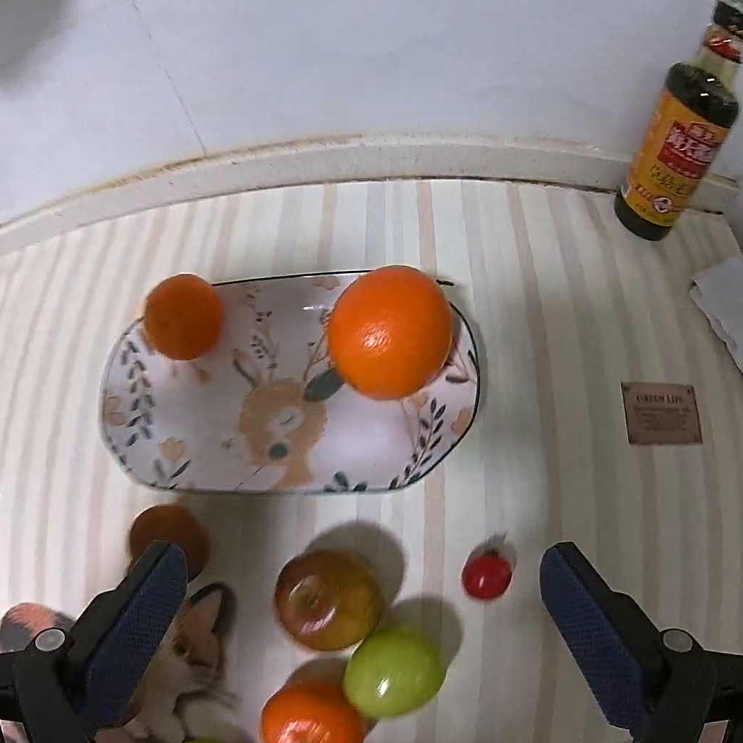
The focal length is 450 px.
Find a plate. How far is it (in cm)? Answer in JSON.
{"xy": [250, 416], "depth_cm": 30.6}
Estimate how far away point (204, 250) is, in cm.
36.5
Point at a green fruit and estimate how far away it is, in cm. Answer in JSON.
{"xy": [394, 674], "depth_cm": 21.3}
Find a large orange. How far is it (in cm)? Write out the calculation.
Pixel: (390, 326)
Edges: (336, 368), (444, 296)
Apparent size = √((444 - 336)² + (368 - 296)²) = 130 px
Actual size ≈ 7.6 cm
Depth = focal length · actual size / apparent size = 450 · 7.6 / 130 = 26.3 cm
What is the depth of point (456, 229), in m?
0.345
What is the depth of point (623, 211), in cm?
32.6
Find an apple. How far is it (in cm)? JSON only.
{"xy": [326, 599], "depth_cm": 22.2}
